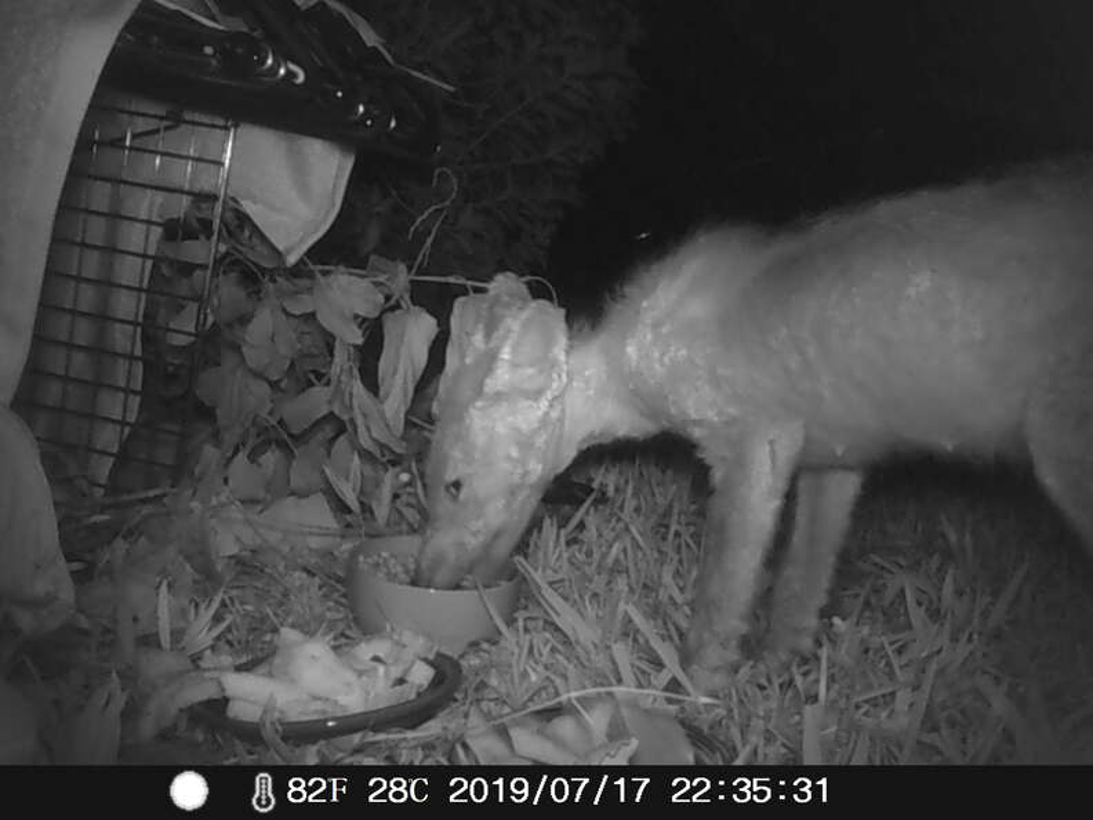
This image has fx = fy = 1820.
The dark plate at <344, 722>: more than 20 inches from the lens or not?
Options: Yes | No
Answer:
Yes
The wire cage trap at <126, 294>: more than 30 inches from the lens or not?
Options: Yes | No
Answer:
Yes
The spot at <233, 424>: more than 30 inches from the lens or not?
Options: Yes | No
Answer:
Yes
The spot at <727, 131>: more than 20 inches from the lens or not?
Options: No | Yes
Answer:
Yes
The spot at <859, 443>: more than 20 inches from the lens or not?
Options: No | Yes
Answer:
Yes
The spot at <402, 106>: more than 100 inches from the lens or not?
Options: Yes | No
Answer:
No
